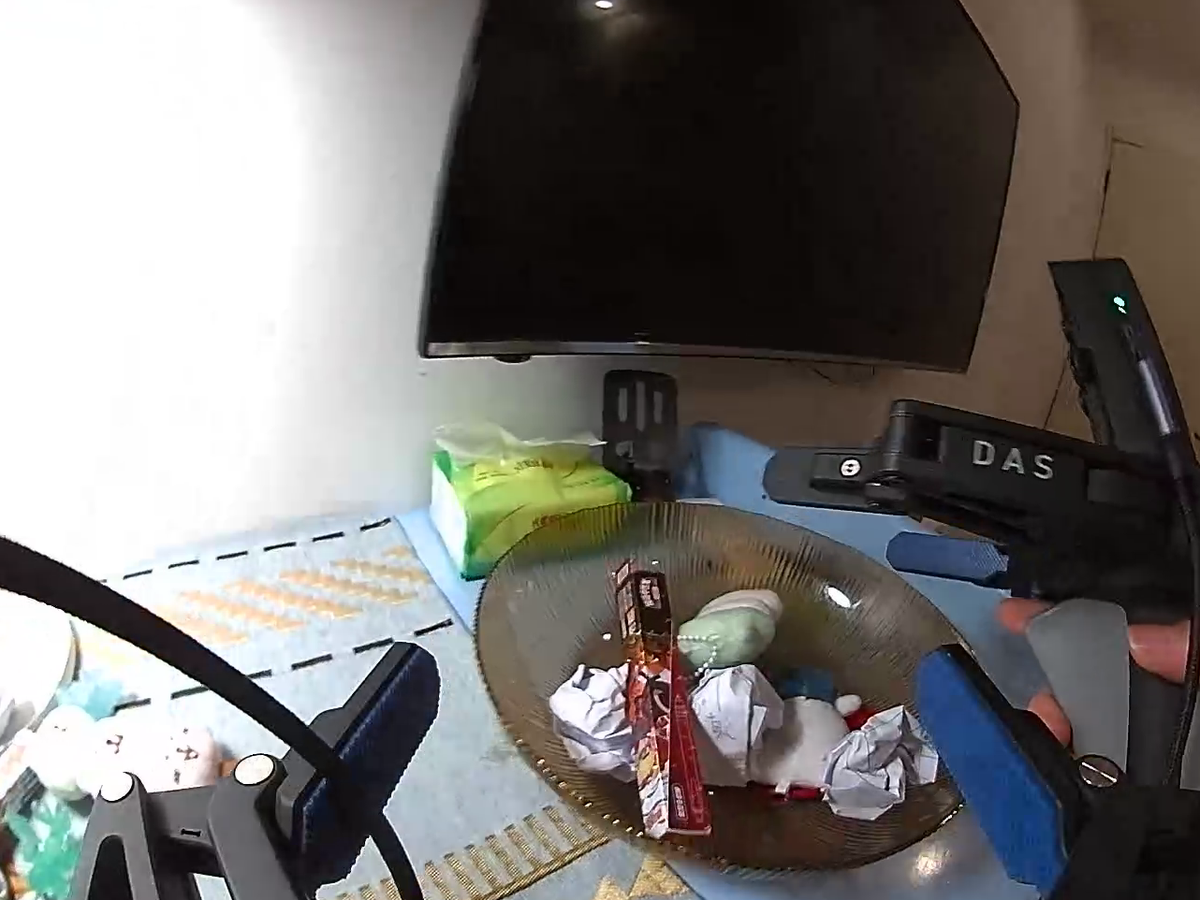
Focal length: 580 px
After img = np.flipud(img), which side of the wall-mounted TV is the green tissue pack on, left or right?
Left
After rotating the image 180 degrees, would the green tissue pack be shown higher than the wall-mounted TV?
Yes
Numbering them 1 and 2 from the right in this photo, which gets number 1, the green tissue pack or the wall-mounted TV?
The wall-mounted TV
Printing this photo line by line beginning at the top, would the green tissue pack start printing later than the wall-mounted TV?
Yes
